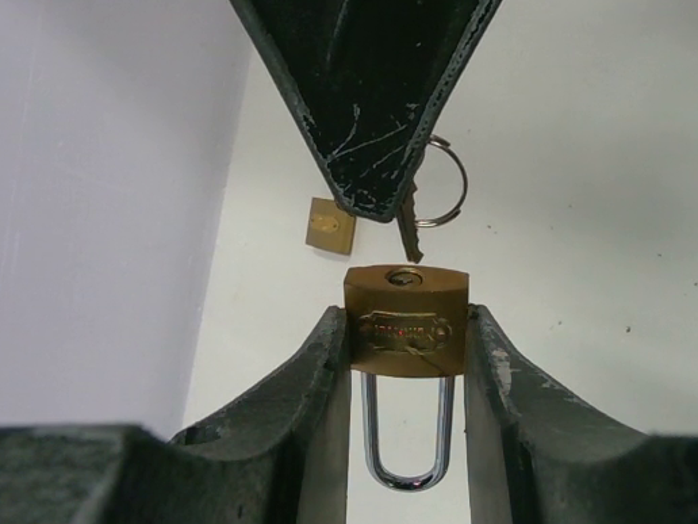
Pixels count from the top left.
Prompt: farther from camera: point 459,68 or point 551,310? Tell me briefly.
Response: Point 551,310.

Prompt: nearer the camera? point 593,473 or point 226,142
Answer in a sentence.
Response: Point 593,473 is the nearer one.

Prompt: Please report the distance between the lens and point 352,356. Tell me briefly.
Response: 111 millimetres from the camera.

